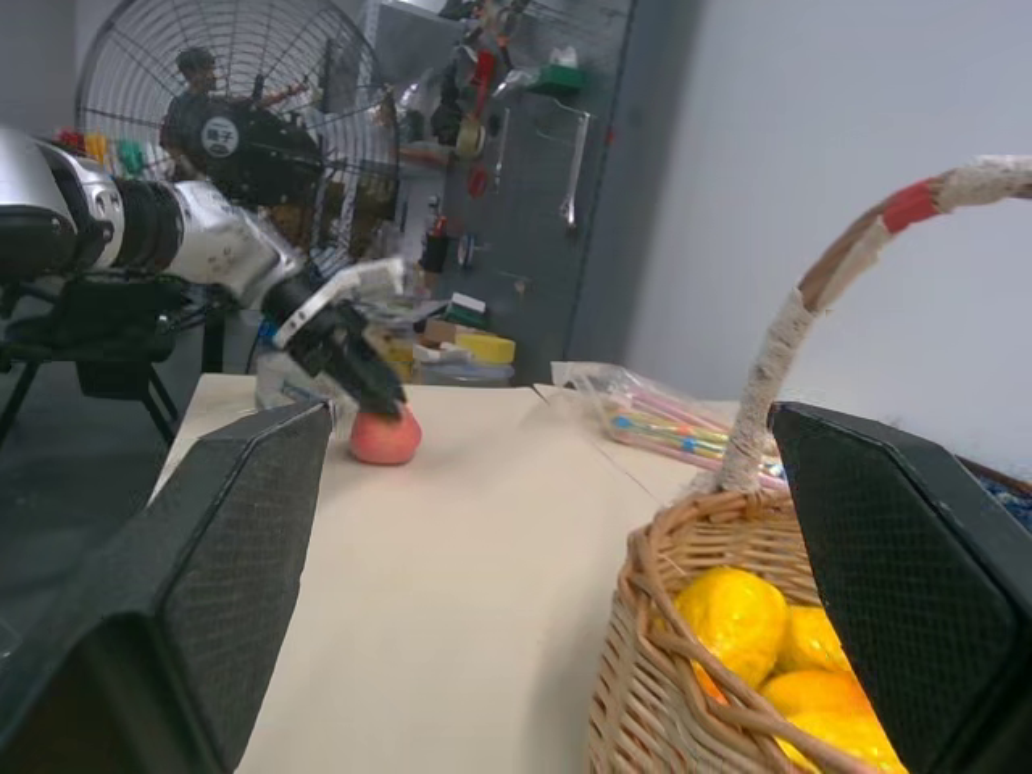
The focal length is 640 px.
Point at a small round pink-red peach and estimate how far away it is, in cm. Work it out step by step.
Pixel: (381, 439)
Opposite edges: (350, 436), (421, 436)
Size in pixels = 421 - 350 = 71 px
True size ≈ 5.7 cm
Depth = focal length · true size / size in pixels = 640 · 5.7 / 71 = 51.4 cm
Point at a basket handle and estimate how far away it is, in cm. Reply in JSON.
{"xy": [994, 178], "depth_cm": 20.5}
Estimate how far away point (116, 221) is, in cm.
35.7
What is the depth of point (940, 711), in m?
0.06
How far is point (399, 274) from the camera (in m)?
0.48
